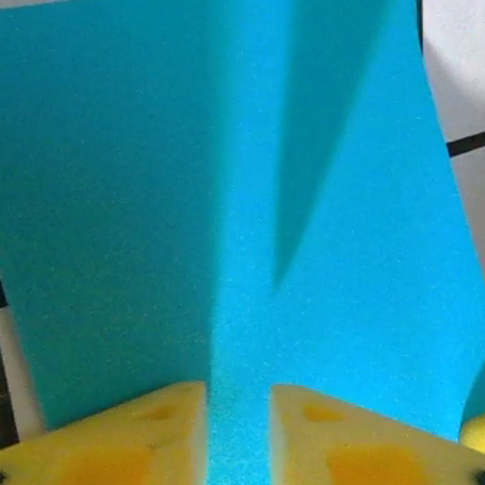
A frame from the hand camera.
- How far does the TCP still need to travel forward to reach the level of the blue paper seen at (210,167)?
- ~1.4 centimeters
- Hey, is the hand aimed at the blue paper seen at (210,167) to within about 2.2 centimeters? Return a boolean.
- False
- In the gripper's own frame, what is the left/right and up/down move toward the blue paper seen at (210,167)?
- Left by 0.4 centimeters and up by 3.7 centimeters
